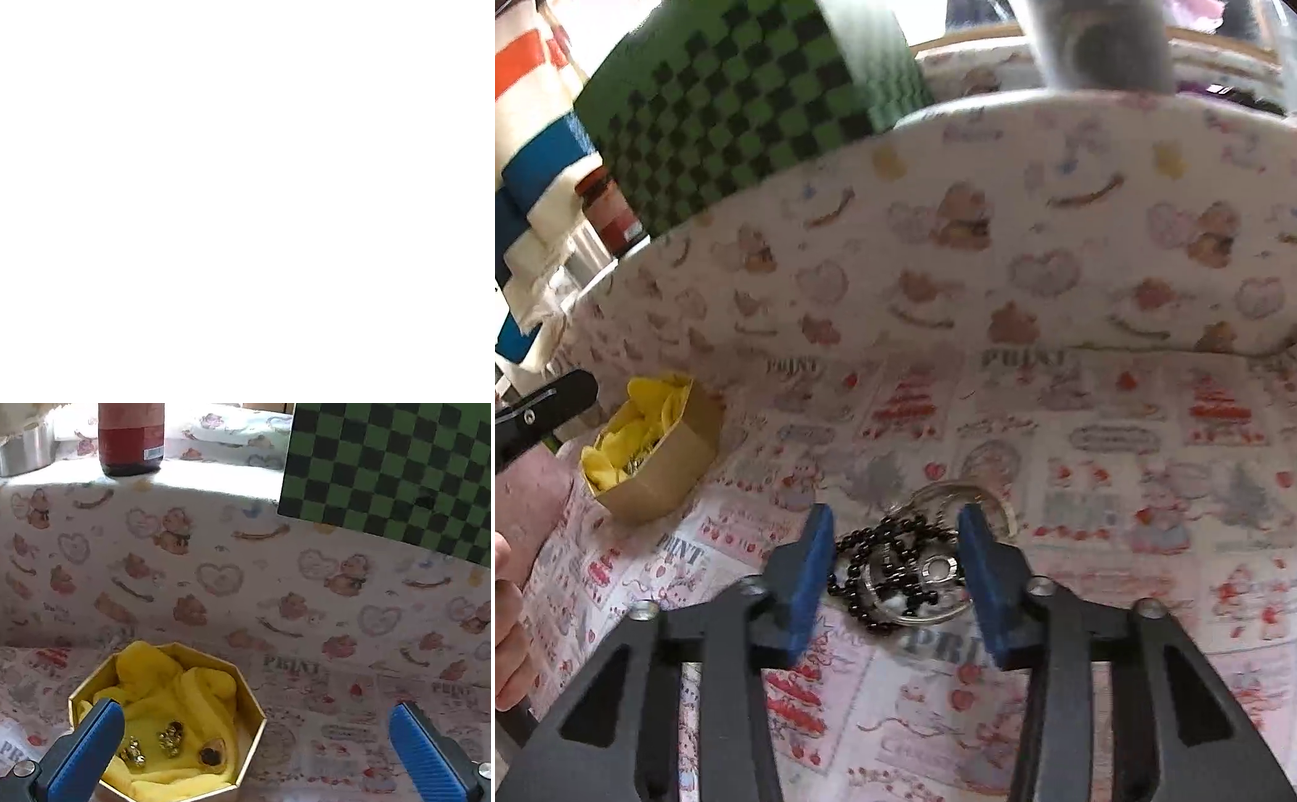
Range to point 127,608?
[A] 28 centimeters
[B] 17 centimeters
A
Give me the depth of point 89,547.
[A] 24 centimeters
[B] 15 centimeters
A
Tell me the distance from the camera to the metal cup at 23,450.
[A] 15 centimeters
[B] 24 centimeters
B
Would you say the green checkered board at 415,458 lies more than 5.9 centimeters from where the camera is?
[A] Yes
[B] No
A
